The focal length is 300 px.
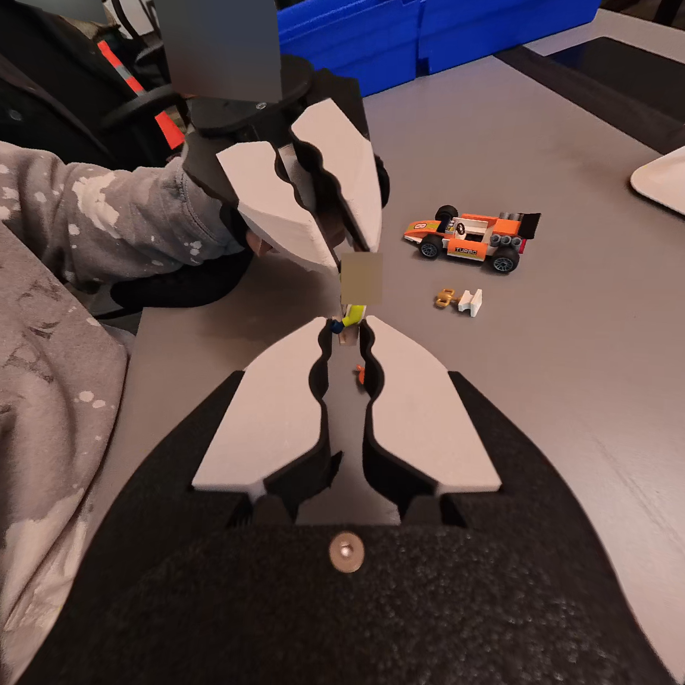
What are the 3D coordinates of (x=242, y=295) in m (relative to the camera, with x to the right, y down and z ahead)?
(-0.104, -0.049, 0.316)

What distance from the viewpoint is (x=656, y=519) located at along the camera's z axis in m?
0.154

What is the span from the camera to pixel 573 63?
41.5 cm

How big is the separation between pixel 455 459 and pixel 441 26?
2.096ft

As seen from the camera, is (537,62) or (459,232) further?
(537,62)

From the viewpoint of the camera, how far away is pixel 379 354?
0.103 metres

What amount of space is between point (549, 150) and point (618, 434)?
1.033ft

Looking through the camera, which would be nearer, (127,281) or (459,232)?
(459,232)

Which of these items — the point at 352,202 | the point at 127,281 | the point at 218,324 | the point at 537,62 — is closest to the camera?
the point at 352,202

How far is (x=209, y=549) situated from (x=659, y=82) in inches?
23.73

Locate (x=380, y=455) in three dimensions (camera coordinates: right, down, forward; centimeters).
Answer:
(0.9, 2.6, 6.9)

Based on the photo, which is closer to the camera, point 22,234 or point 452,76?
point 22,234

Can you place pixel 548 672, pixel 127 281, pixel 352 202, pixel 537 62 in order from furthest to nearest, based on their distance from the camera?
pixel 537 62 > pixel 127 281 > pixel 352 202 > pixel 548 672

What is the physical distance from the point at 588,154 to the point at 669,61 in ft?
0.726

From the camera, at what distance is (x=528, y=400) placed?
0.198 meters

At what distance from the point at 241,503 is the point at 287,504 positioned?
14mm

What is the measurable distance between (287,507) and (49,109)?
1.067 metres

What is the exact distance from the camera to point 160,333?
312 mm

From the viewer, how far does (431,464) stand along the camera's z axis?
6.7cm

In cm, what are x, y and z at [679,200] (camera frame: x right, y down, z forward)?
(28.5, -12.0, 24.9)

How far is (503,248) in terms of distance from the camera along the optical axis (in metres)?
0.246

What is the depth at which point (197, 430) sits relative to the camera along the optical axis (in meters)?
0.076

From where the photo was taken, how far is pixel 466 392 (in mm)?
87
